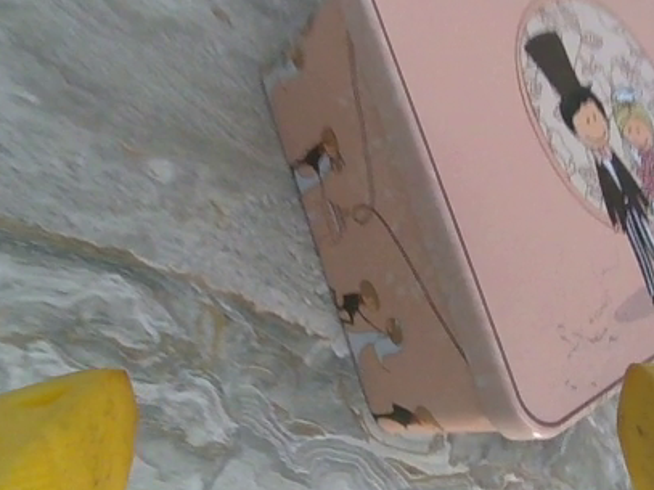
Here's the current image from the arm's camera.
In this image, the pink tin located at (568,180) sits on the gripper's right.
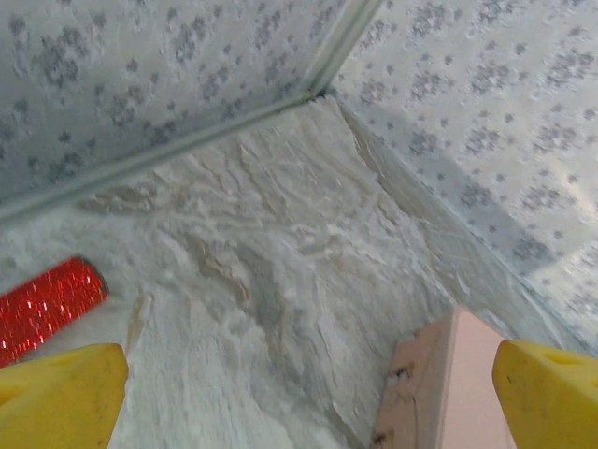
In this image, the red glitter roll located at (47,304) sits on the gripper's left.
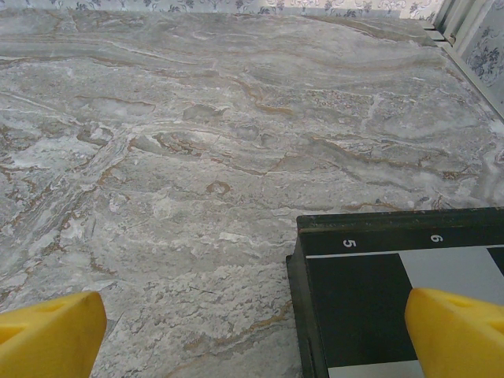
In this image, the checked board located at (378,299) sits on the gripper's right.
